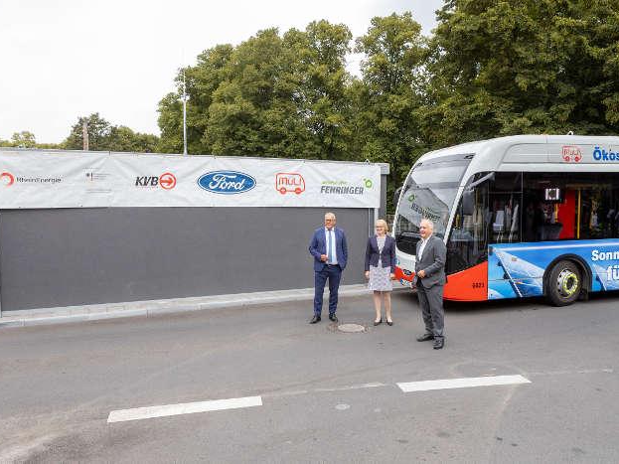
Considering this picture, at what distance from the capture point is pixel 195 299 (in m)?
10.5

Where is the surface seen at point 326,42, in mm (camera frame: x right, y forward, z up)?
(1065, 31469, 11997)

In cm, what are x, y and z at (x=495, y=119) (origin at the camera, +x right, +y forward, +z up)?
(741, 1996, 448)

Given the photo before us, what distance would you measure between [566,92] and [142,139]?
57125 millimetres

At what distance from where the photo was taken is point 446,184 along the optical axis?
921 cm

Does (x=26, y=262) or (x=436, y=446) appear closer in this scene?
(x=436, y=446)

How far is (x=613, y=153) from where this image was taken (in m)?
9.96

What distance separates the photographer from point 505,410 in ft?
15.5

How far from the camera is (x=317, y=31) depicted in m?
31.5

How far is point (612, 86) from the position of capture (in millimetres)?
18633

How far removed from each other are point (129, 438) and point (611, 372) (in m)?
5.27

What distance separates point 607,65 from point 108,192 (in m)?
17.3

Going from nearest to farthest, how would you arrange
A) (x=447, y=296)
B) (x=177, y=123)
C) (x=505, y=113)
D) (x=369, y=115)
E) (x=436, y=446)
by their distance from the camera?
(x=436, y=446) < (x=447, y=296) < (x=505, y=113) < (x=369, y=115) < (x=177, y=123)

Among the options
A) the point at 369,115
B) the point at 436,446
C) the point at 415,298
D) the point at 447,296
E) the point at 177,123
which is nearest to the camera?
the point at 436,446

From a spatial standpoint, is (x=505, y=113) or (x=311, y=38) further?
(x=311, y=38)

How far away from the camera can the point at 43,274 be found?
9.59m

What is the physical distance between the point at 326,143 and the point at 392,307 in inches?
835

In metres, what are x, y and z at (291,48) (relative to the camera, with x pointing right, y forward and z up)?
(-1.15, 31.99, 11.82)

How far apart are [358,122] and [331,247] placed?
22724 millimetres

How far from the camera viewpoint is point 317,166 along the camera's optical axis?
39.1 ft

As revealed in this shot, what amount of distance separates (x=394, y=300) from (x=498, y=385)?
5.03 m

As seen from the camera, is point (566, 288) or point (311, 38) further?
point (311, 38)

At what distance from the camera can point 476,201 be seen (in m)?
8.82
